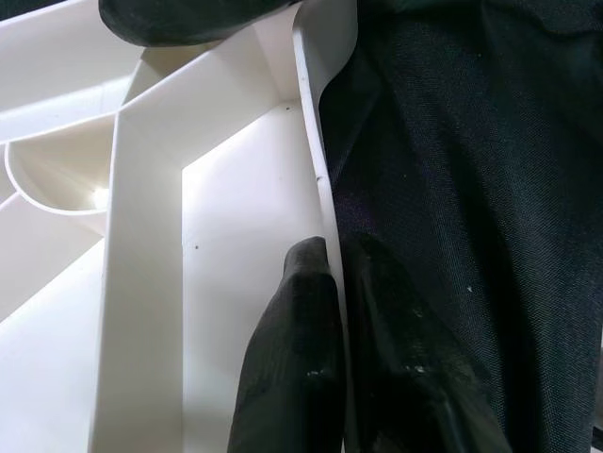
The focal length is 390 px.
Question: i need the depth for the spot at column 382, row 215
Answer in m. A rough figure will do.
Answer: 0.11m

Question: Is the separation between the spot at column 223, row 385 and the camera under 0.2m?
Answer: yes

